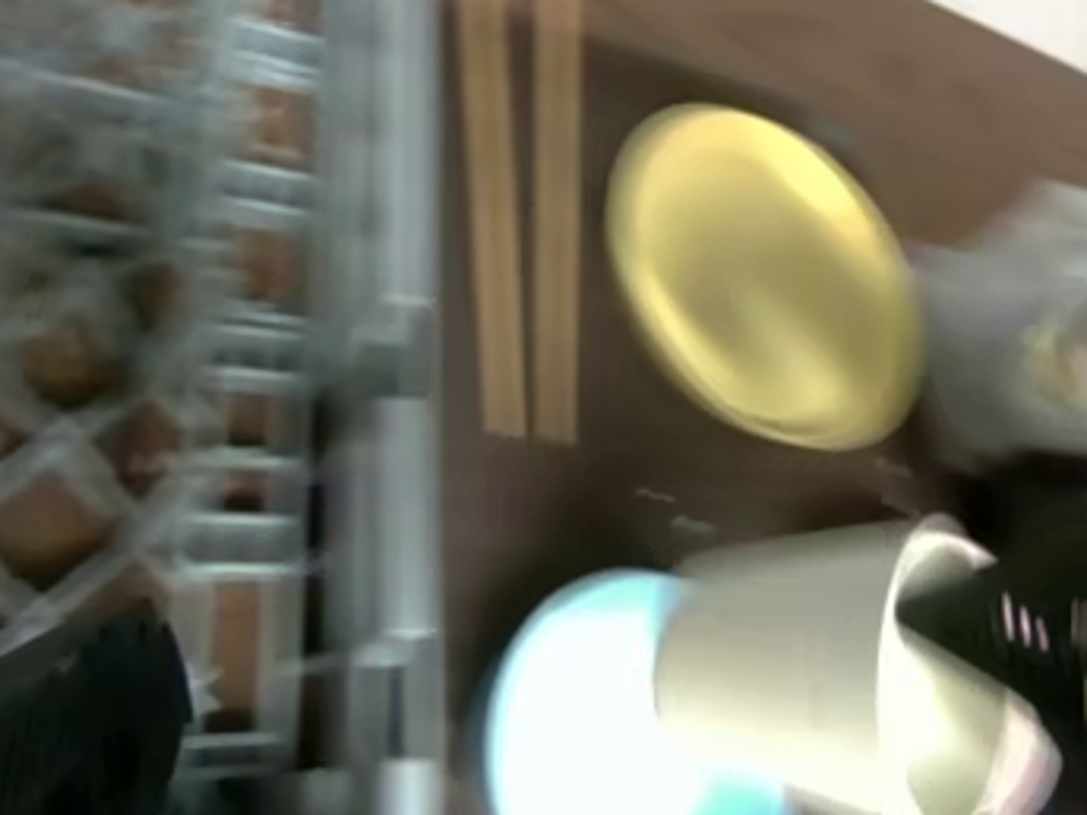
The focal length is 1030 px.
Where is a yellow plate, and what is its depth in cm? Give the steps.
Location: (750, 241)
Endpoints: (681, 109), (849, 445)
Size in pixels = √((849 - 681)² + (445 - 109)²) = 376 px
Real size ≈ 18.9 cm
Distance = focal length × real size / size in pixels = 1030 × 18.9 / 376 = 51.8 cm
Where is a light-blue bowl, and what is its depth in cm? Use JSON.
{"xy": [598, 788], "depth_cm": 37.4}
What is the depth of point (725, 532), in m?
0.459
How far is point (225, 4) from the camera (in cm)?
40.8
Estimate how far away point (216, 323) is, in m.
0.355
